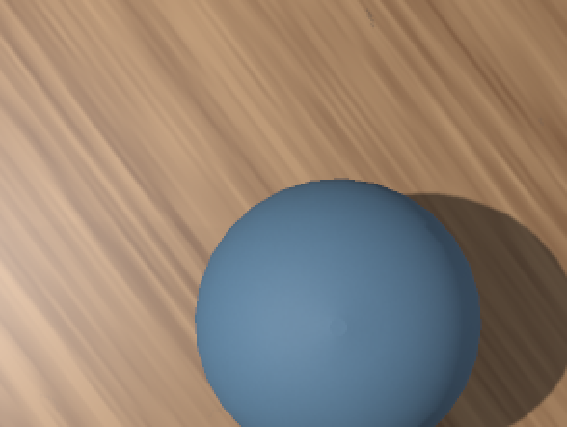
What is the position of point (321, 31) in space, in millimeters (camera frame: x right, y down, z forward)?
(9, -42, 210)

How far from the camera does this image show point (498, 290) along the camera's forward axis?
20.2 cm

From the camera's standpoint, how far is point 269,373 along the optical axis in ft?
0.496

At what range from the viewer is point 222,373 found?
0.159m

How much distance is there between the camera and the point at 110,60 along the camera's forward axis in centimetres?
21.2

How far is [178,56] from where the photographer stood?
211mm

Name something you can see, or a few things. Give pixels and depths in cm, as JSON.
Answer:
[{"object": "ball", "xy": [338, 321], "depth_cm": 14.7}]

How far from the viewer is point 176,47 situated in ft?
0.694

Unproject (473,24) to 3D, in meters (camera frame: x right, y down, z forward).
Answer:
(0.045, -0.044, 0.207)

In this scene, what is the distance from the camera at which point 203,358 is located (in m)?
0.166

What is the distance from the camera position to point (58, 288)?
20.8 cm
